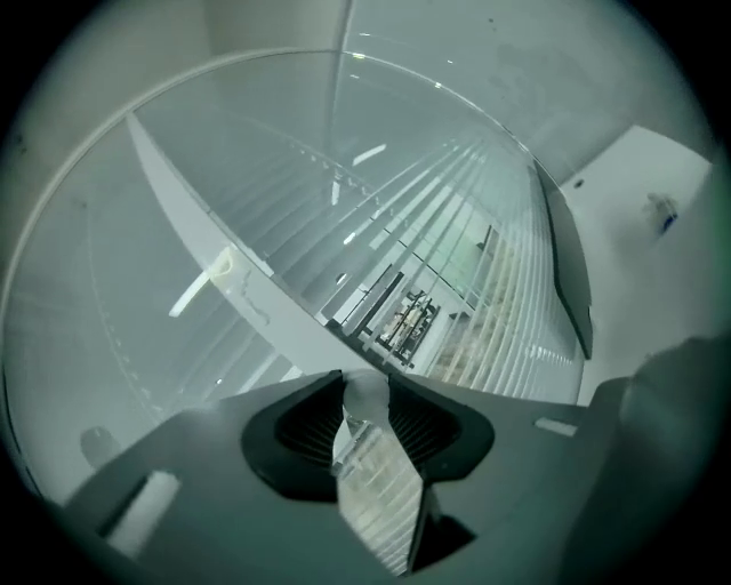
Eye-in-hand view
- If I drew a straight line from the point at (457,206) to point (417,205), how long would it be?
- 7.5 centimetres
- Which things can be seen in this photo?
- A large clear curved surface with reflections, a pair of dark ribbed gripper fingers, and pale surfaces around them are in view.
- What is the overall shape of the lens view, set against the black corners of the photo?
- Roughly round
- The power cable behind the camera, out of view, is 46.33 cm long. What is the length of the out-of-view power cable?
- The power cable is 46.33 cm long.
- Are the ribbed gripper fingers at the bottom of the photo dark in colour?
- Yes, the ribbed fingers are black or very dark.
